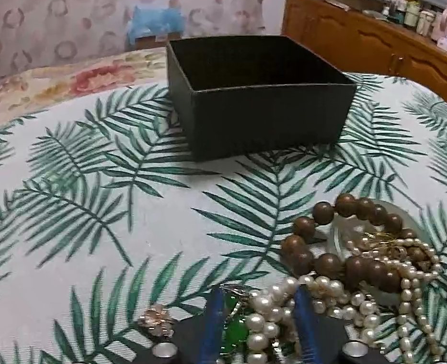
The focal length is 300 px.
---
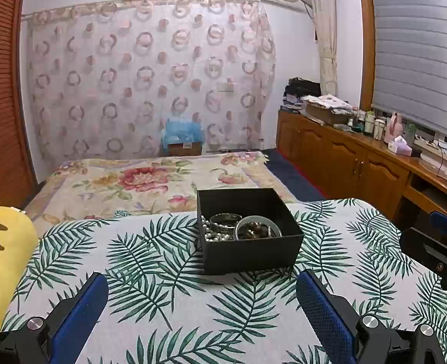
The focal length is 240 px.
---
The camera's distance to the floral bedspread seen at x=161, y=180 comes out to 1.180 m.
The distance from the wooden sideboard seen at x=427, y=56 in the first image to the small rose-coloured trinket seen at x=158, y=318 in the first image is 1.496 m.
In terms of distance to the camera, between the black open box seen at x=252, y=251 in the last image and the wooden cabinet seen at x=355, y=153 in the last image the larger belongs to the wooden cabinet.
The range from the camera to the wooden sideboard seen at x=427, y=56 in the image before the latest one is 1.048 m.
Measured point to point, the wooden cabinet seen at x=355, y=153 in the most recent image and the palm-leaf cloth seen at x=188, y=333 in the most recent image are 1.592 m apart.
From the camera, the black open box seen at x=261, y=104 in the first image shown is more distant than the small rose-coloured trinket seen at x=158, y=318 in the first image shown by 0.069 m.
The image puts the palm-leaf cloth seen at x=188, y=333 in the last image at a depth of 0.204 m.
